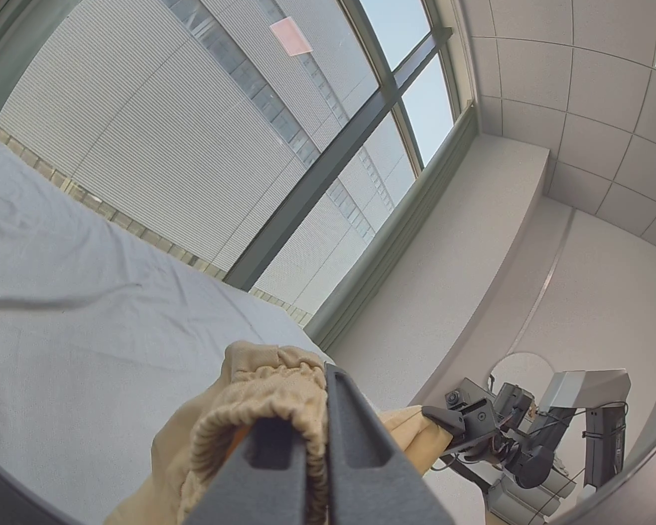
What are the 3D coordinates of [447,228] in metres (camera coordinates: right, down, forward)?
(1.048, -0.278, 2.141)

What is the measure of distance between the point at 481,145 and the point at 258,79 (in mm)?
2328

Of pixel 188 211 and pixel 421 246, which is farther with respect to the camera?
pixel 421 246

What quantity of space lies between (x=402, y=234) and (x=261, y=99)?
1.47m

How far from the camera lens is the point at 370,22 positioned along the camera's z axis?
4.015ft

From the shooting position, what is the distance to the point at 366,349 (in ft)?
6.61

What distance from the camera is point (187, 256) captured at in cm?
119.9

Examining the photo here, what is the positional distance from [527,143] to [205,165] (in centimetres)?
285.4

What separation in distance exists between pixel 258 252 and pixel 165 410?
3.613 ft

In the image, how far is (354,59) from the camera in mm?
1299

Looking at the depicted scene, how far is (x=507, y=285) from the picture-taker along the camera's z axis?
2.35 metres

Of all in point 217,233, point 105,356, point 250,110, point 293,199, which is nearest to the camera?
point 105,356

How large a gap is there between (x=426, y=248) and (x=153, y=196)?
2.01 meters

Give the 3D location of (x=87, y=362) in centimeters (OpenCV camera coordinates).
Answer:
(-36.0, 16.5, 28.6)

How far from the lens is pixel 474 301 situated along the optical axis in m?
1.83

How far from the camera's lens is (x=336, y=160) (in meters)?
1.42

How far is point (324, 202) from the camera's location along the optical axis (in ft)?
5.30

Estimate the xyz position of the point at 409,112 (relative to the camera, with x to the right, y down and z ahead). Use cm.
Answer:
(65.4, -115.5, 177.1)

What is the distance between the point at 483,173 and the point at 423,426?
255.8 centimetres

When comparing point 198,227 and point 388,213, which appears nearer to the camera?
point 198,227

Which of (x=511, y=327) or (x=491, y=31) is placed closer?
(x=491, y=31)

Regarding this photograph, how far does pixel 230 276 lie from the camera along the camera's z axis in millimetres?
1412

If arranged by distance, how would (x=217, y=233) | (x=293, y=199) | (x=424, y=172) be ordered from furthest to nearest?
(x=424, y=172) → (x=293, y=199) → (x=217, y=233)
